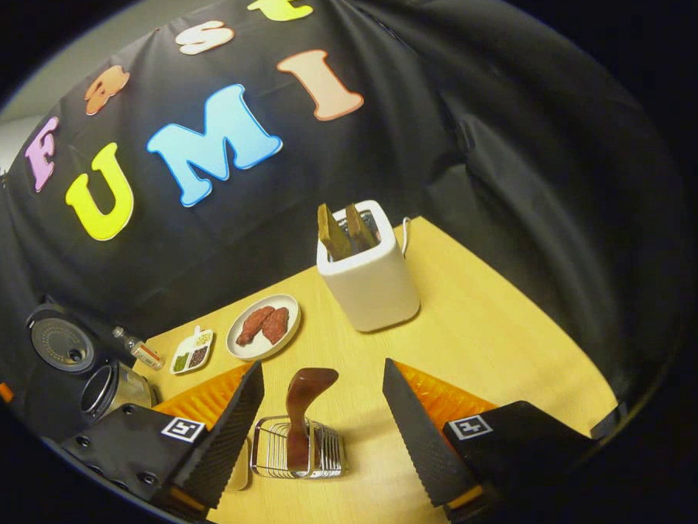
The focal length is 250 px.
Q1. What's the distance from my viewpoint to the white box holder seen at [369, 284] (m)?
A1. Approximately 0.351 m

Q2. What distance separates the dark wooden spoon seen at [304, 400] from the camera (m)?
A2. Approximately 0.160 m

Q3. Tell me the distance from the viewpoint to pixel [381, 405]. Report lengths in m.
A3. Approximately 0.287 m

Q4. Relative to the camera, is pixel [272, 331] nearer than pixel [206, 150]? Answer yes or no.
A4. Yes

Q5. Could you work out the distance between the white box holder seen at [369, 284] and the dark wooden spoon seen at [304, 400] (m)?
A5. Approximately 0.217 m

Q6. Say the depth of pixel [400, 291]. Report lengths in m.
A6. Approximately 0.365 m

Q7. how far pixel [476, 378] from pixel [206, 150]
Report lengths in m.
A7. Approximately 0.858 m

